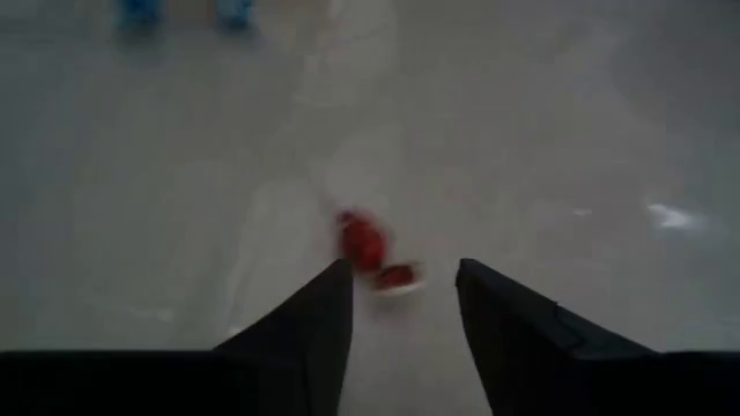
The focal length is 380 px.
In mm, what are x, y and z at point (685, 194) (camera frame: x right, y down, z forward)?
(161, -8, 192)

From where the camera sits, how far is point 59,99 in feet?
0.533

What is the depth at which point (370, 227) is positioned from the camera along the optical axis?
5.94 inches

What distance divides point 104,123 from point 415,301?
151 mm

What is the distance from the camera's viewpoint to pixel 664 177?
0.642ft

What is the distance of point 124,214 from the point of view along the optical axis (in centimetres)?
14.3

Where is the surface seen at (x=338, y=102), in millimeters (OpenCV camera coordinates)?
(-17, -53, 186)

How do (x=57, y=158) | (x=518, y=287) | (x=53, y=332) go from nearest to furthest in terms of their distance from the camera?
(x=518, y=287), (x=53, y=332), (x=57, y=158)

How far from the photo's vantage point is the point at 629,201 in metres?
0.184

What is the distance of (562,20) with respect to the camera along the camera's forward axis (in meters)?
0.251

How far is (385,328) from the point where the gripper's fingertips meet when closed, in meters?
0.038

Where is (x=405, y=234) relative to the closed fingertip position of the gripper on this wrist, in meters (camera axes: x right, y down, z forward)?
(0.003, -0.009, 0.048)

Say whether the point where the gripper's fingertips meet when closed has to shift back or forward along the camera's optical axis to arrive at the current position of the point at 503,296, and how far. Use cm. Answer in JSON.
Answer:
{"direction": "back", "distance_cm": 3.0}

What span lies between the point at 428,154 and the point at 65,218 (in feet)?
0.490

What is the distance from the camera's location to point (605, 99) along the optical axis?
219 mm

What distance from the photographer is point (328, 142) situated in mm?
173

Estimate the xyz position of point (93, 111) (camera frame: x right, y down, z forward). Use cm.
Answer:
(-12.2, -4.3, 16.2)

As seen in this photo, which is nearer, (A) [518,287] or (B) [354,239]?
(A) [518,287]

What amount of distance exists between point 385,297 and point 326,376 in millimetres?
72

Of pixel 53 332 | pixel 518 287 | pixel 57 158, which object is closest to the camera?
pixel 518 287

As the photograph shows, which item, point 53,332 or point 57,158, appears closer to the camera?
point 53,332

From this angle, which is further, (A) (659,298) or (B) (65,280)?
(A) (659,298)

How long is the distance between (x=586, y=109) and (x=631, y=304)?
0.112 metres

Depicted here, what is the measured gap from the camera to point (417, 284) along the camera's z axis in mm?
147

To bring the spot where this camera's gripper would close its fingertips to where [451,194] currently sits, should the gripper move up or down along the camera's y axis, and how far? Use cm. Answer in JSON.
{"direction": "up", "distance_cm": 2.6}

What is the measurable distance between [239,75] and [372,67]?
0.068 m

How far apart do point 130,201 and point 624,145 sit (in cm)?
24.1
